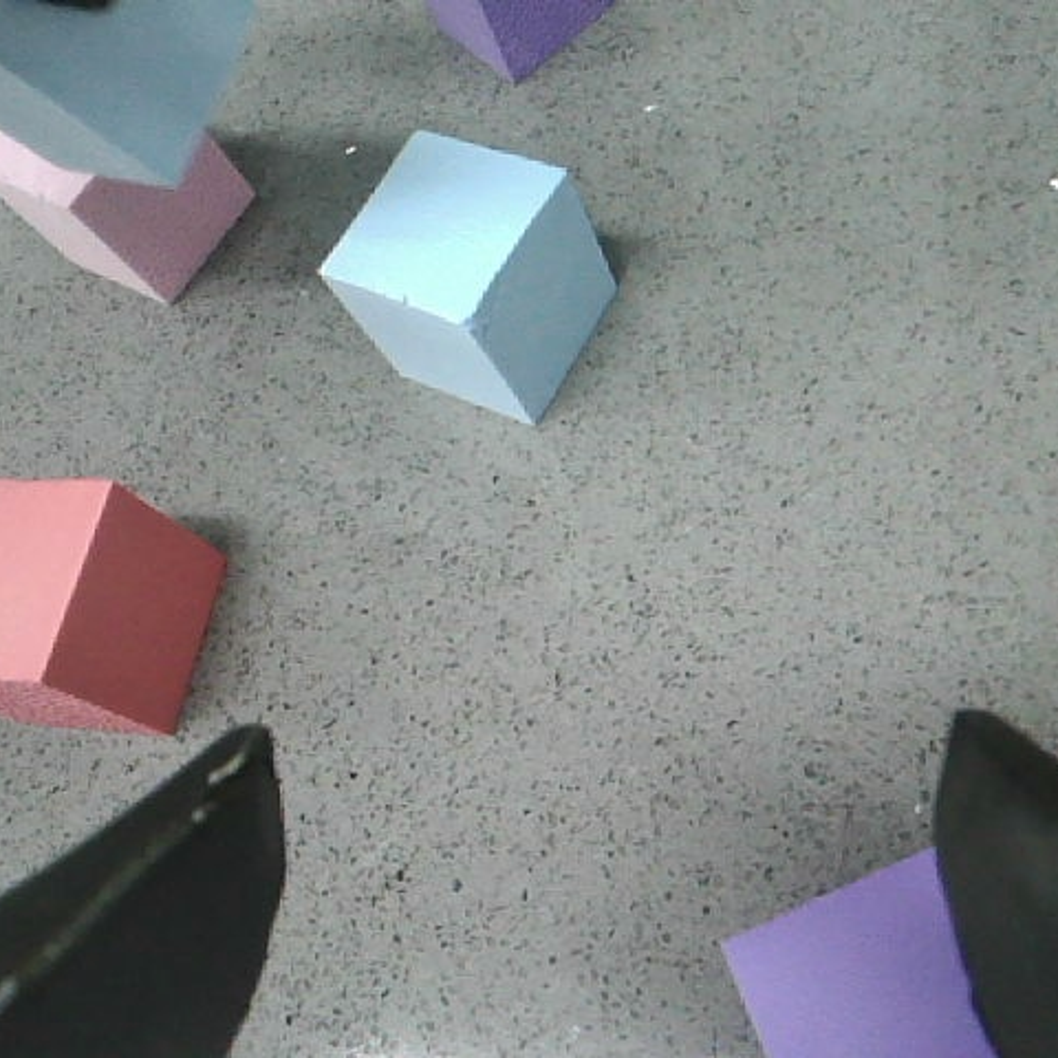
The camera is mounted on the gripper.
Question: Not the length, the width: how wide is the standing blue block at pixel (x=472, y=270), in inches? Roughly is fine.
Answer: 3in

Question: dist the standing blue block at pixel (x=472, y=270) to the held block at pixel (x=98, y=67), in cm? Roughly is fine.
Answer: They're about 11cm apart.

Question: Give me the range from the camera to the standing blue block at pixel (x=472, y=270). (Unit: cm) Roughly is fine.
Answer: Roughly 32cm from the viewpoint.

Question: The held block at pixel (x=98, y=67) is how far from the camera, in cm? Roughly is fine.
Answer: 29cm, roughly.

